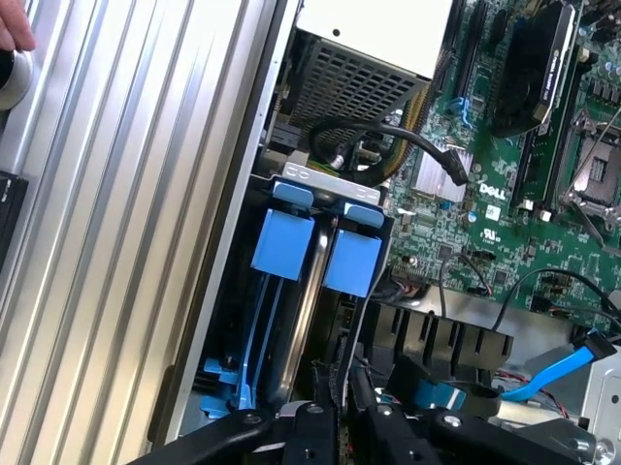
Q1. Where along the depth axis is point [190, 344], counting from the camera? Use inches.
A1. Its depth is about 5.6in.

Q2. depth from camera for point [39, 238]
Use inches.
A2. 11.2in.

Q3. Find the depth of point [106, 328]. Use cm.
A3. Roughly 29.6cm.

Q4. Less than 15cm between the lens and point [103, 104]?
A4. No

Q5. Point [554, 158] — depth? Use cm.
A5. It's 34.1cm away.

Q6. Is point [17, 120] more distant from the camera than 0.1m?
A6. Yes

